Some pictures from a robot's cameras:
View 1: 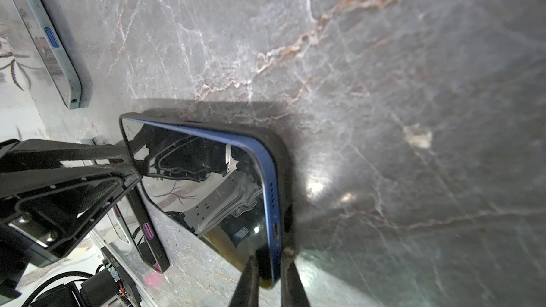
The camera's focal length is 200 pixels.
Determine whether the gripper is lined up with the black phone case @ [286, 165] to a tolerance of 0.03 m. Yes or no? No
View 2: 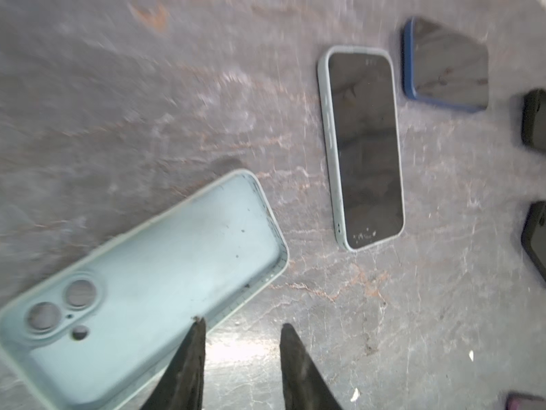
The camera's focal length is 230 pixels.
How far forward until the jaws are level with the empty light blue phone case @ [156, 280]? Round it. Around 0.04 m
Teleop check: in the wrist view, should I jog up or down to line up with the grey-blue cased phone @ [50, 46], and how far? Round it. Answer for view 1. Up 0.08 m
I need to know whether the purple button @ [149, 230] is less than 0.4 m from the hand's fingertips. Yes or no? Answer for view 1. Yes
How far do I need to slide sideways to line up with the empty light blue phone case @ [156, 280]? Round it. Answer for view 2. Left 0.05 m
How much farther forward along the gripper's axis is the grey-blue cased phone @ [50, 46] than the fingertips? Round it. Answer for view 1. Around 0.18 m
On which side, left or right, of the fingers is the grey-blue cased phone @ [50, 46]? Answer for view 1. Left
